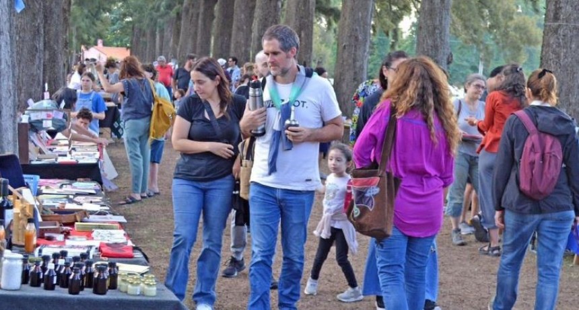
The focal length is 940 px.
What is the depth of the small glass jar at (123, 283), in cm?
512.9
